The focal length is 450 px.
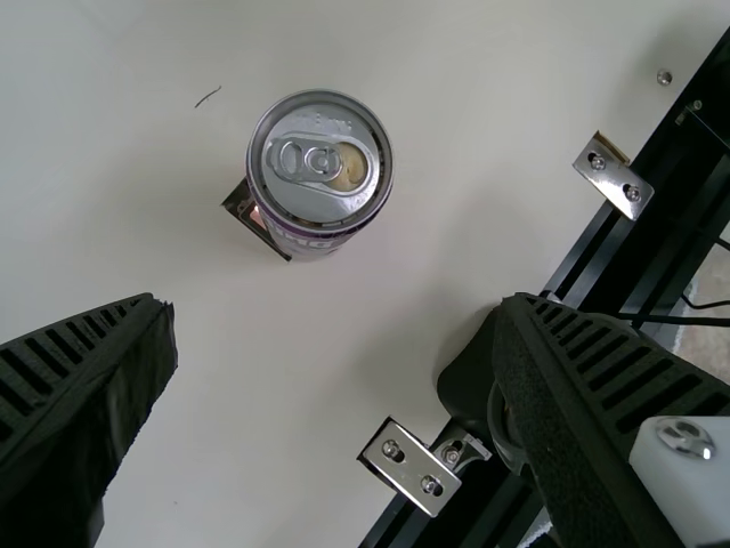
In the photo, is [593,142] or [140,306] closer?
[140,306]

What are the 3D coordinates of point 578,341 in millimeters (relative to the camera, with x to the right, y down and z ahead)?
(45, 16, 92)

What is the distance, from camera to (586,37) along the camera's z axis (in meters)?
0.359

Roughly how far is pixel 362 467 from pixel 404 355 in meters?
0.084

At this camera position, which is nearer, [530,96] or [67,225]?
[67,225]

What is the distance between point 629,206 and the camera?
0.362m

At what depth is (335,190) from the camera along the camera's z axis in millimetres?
168

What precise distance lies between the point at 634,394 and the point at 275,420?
0.875 feet

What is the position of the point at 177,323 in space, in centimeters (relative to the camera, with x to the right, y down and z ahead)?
(-12.6, 3.8, 29.7)

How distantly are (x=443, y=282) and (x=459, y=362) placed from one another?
59mm

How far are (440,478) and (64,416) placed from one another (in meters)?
0.301

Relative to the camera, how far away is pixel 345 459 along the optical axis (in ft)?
1.023

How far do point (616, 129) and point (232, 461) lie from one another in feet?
1.273

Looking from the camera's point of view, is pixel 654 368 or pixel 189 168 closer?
pixel 654 368

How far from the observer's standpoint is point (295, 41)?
0.319 m

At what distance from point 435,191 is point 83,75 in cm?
25.3

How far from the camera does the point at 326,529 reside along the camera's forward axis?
1.009 feet

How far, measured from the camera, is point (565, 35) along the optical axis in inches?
14.02

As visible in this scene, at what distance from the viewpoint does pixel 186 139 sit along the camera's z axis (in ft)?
0.996

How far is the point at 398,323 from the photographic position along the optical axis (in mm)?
323

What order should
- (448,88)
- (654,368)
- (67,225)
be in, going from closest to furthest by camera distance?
(654,368)
(67,225)
(448,88)

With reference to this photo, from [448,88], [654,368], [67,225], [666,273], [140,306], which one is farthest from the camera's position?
[666,273]

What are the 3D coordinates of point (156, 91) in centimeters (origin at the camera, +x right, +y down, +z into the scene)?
(-14.2, -12.0, 30.2)
